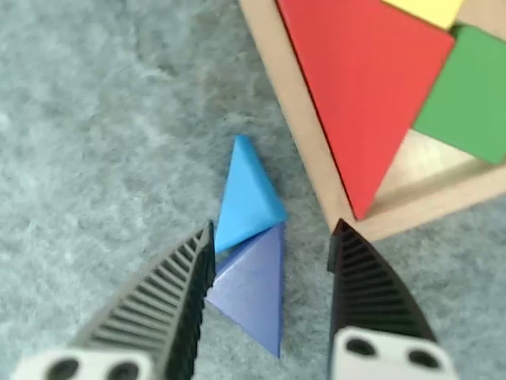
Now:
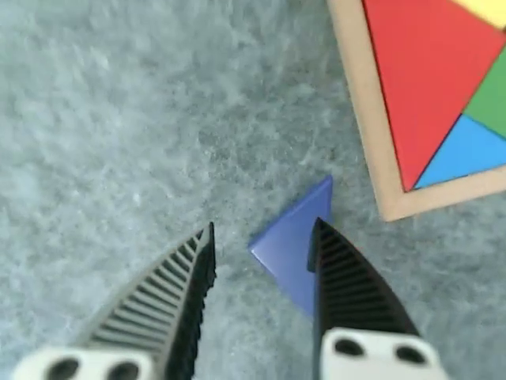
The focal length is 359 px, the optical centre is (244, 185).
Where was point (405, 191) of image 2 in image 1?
[357, 220]
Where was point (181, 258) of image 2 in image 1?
on the gripper
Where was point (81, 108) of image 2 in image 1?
out of view
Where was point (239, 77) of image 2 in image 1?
[154, 116]
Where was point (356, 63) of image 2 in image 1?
[283, 89]
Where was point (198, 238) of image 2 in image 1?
on the gripper
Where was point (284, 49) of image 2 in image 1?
[199, 80]
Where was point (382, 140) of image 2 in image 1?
[323, 169]
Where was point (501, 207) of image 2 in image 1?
[467, 219]
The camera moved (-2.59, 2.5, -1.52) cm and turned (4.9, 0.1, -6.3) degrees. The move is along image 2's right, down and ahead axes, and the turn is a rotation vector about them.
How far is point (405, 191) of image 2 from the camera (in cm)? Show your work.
Match in image 1: (357, 220)
Lens distortion: small
Corrected for the turn = (357, 220) rotated by (-4.9, -0.1, 6.3) degrees = (352, 264)
Parallax in y = 264 - 191 = 73 px
Pixels from centre = 264 - 185 = 79 px
Depth = (focal length * move down - pixels from centre * move ahead) / parallax = (359 * 2.5 - 79 * (-1.52)) / 73 = (897.5 - (-120.08)) / 73 = 1017.58 / 73 = 13.9 cm
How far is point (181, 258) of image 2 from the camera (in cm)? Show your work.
Match in image 1: it moves with the camera, so can't triangulate
Depth ≈ 10.4 cm
